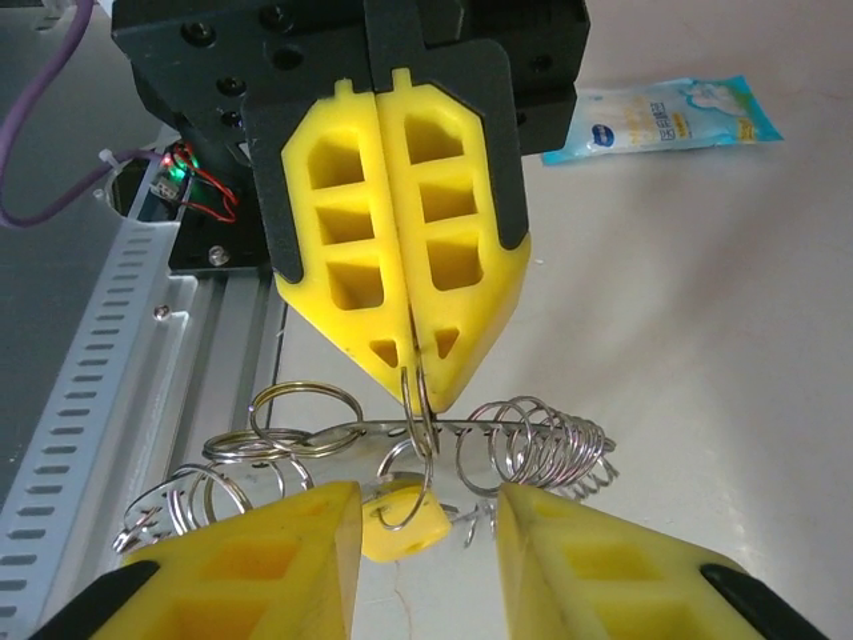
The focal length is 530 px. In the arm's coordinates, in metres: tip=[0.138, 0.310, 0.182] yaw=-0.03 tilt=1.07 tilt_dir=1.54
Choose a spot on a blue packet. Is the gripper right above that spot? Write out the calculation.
Blue packet: pixel (663, 118)
Going straight down, the gripper lands at: (432, 611)
Error right in the picture ≈ 0.180 m
Error up in the picture ≈ 0.333 m
Picture right, in the arm's axes = (cos(yaw), sin(yaw)) = (cos(-0.03), sin(-0.03)) = (1.000, -0.030)
Picture up, in the arm's axes = (-sin(yaw), cos(yaw)) = (0.030, 1.000)
Move = error right × picture right + error up × picture up = 0.180 × (1.000, -0.030) + 0.333 × (0.030, 1.000) = (0.190, 0.328) m
Goal = tip + move = (0.138, 0.310) + (0.190, 0.328) = (0.328, 0.638) m
Distance to move = √(0.190² + 0.328²) = 0.379 m
Lined up (within 0.02 m)? 0.379 ≥ 0.02, so no
